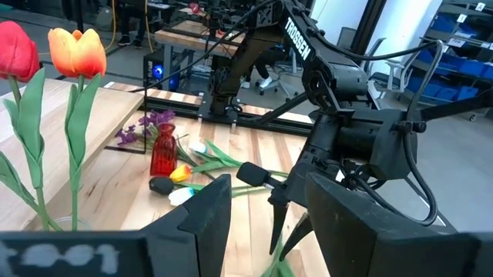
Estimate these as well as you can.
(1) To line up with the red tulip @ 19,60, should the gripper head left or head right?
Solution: Left
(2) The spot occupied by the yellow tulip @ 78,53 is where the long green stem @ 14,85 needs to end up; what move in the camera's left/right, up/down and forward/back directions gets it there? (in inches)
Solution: 2 in right, 1 in up, 0 in forward
